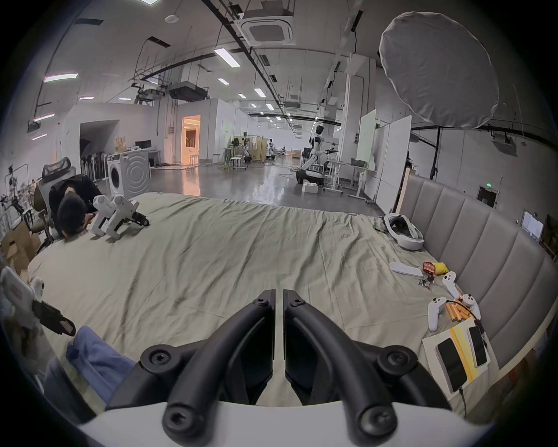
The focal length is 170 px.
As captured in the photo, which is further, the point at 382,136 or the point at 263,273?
the point at 382,136

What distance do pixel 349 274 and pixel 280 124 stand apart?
23.231 ft

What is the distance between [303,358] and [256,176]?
474.4 centimetres

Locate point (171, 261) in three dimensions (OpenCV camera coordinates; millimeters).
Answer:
(-339, 116, 442)

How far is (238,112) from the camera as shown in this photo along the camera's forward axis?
20.158ft

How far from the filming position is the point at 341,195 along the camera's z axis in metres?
3.548

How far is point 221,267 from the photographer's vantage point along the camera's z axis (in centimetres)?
46.0

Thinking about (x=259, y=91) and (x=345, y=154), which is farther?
(x=259, y=91)

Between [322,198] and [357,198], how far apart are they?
1034mm

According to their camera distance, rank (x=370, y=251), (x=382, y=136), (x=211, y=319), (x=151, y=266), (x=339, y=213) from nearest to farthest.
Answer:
(x=211, y=319) < (x=151, y=266) < (x=370, y=251) < (x=339, y=213) < (x=382, y=136)

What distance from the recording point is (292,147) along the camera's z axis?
20.477 feet

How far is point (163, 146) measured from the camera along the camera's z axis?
5.272 metres

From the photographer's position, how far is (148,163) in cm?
200.5

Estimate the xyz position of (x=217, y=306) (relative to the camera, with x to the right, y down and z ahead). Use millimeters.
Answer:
(-142, 191, 337)

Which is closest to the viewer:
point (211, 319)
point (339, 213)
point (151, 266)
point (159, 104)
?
point (211, 319)

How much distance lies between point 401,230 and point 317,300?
0.687m

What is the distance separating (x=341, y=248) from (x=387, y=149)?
3.114 m

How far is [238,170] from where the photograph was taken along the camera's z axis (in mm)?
5252

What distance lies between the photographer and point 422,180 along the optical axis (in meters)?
0.701

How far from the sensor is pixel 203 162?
243.28 inches

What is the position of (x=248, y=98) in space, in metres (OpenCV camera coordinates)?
(-1.361, -5.507, 5.837)

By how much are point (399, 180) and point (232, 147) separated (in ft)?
18.328

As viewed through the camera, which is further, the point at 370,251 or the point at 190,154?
the point at 190,154
